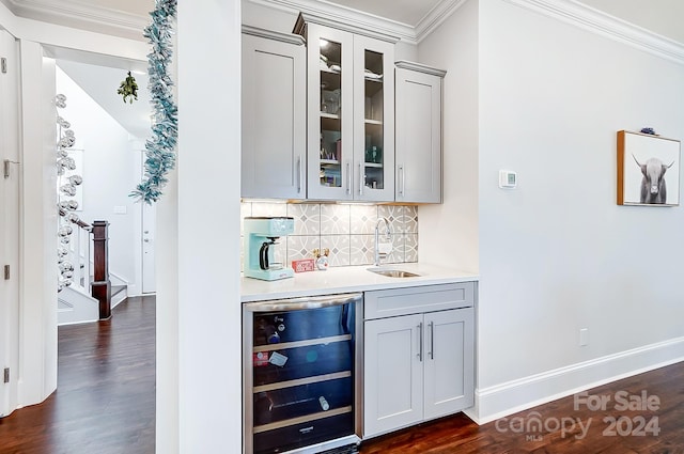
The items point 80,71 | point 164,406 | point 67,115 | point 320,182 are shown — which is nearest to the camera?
point 164,406

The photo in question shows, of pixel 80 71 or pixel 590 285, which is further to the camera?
pixel 80 71

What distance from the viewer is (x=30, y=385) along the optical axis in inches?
86.7

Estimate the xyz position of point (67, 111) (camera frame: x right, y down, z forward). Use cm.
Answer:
(-443, -187, 522)

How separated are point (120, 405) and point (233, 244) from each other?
5.72 feet

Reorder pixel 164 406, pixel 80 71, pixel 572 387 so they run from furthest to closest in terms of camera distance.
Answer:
pixel 80 71 → pixel 572 387 → pixel 164 406

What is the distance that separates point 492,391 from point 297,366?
4.30 ft

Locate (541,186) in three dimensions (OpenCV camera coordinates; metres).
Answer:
(1.40, -0.29, 2.27)

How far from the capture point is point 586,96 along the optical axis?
2.44 m

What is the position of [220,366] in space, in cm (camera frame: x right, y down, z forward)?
(-51, 59, 135)

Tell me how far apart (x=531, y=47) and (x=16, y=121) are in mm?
3505

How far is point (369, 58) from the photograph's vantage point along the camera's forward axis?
2137 mm

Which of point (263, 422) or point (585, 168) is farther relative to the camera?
point (585, 168)

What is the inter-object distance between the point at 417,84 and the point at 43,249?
2.83 meters

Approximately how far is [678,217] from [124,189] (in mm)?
7245

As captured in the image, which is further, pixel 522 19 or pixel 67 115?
pixel 67 115

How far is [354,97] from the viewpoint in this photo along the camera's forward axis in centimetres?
208

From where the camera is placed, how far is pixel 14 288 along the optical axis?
2.14 m

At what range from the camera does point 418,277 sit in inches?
77.6

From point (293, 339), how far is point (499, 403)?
148 cm

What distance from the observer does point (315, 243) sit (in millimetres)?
2344

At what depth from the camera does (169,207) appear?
4.35 feet

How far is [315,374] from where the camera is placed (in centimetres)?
171
